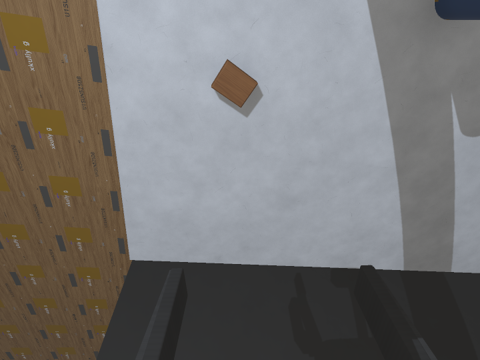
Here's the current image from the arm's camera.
With 10 centimetres more along my pointing direction, would I still be short of the block?
Yes
With 20 centimetres more along my pointing direction, would I still be short of point 304,101?
Yes
With 20 centimetres more along my pointing direction, would I still be short of point 195,163?
Yes
With 20 centimetres more along my pointing direction, would I still be short of point 440,32?
Yes
Please tell me how far I should go up or down in the gripper's frame to center on the block. Use cm.
up by 6.8
